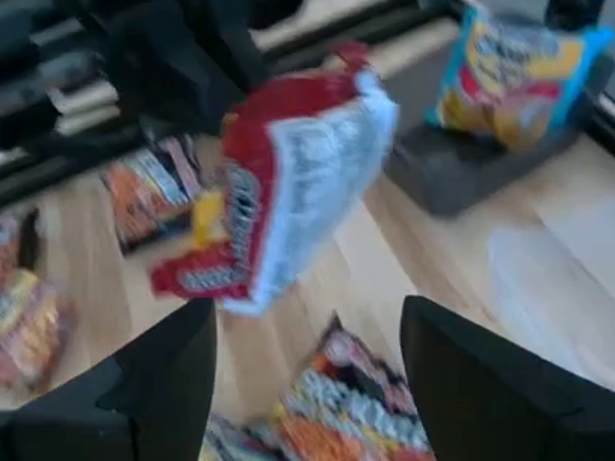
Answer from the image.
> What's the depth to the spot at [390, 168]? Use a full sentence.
The distance between the lens and the spot at [390, 168] is 499 millimetres.
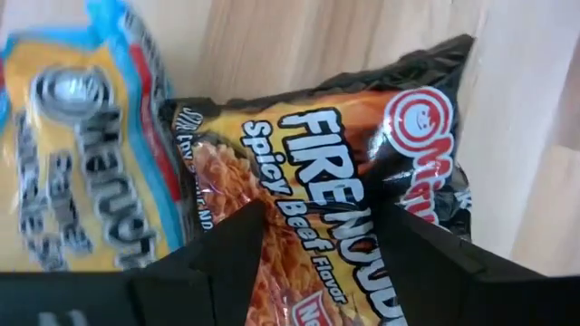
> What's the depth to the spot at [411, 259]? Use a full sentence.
The distance between the lens and the spot at [411, 259] is 79 millimetres.
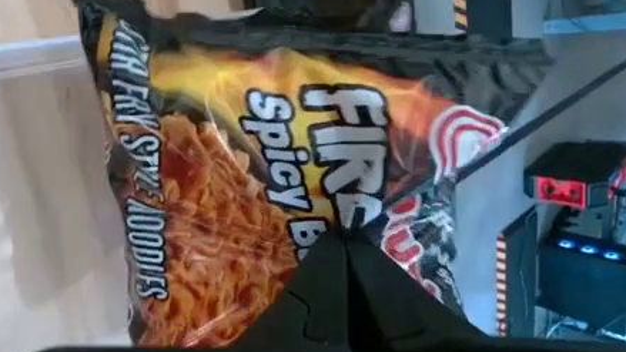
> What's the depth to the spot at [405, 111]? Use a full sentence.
The distance between the lens and the spot at [405, 111] is 99 millimetres.
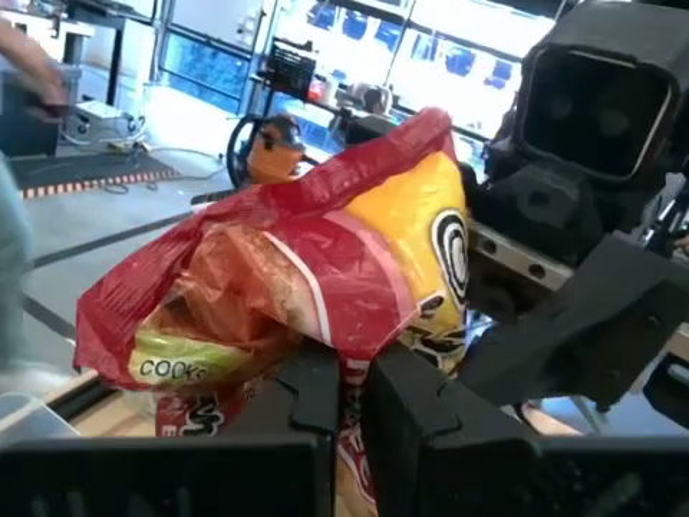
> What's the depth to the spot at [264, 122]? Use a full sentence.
The distance between the lens and the spot at [264, 122] is 3495 millimetres.
